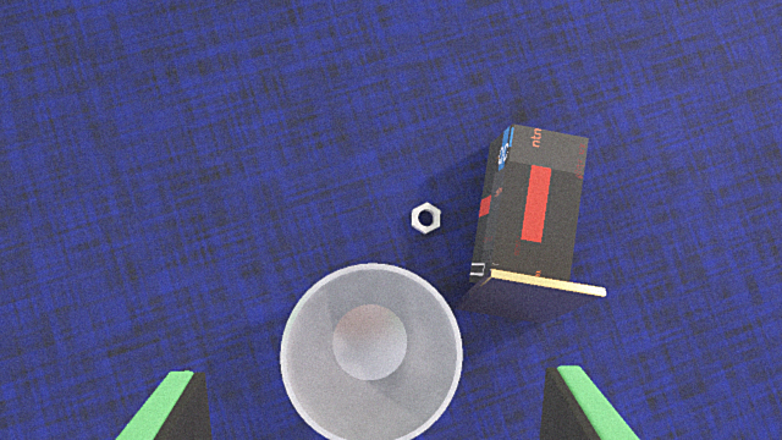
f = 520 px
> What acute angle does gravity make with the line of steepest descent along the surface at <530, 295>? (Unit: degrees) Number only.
16
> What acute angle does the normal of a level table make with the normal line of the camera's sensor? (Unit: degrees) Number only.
6
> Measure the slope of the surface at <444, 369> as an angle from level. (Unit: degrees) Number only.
72
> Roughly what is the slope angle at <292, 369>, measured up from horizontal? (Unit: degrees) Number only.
77
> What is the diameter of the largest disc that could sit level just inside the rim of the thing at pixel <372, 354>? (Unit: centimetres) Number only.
8.6
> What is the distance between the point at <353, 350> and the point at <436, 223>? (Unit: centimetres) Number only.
9.0
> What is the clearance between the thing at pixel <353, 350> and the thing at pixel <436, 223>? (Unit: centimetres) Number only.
3.6
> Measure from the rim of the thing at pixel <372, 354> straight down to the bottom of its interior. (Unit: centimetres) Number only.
4.3
